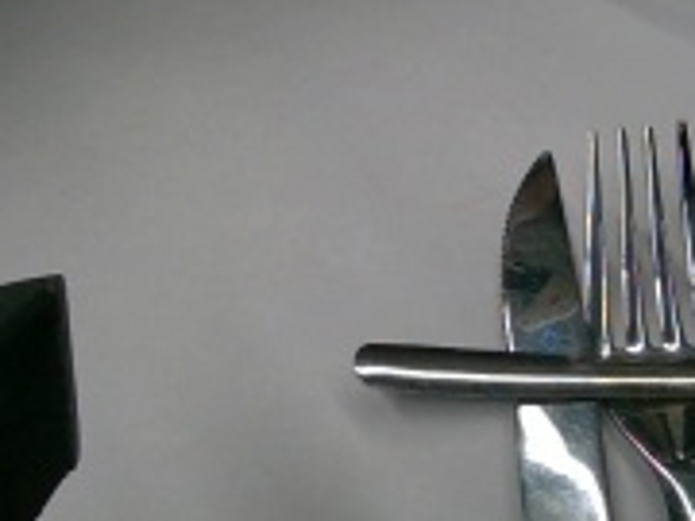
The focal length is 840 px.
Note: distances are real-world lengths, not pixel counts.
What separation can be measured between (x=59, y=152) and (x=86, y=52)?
0.142ft

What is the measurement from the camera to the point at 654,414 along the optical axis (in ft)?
0.46

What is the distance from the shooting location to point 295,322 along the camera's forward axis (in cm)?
16.8

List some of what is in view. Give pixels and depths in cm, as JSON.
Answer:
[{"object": "knife", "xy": [561, 438], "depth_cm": 13.9}]

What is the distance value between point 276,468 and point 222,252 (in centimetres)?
5.4

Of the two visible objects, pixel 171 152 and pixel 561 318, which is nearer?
pixel 561 318

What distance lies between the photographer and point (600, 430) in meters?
0.14

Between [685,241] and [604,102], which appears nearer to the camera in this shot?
[685,241]

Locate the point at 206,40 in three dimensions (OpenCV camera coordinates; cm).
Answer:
(-3.9, -6.2, 23.8)

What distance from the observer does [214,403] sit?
159 millimetres

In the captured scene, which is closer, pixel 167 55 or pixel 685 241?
pixel 685 241

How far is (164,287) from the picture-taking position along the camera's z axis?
180 millimetres

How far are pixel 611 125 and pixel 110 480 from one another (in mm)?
129

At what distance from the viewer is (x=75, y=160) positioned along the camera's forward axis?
8.41 inches

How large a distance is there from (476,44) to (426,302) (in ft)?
0.27

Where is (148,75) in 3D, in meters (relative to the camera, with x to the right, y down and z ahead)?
(-0.054, -0.051, 0.232)

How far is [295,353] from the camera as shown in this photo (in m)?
0.16

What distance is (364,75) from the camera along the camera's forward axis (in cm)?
21.5
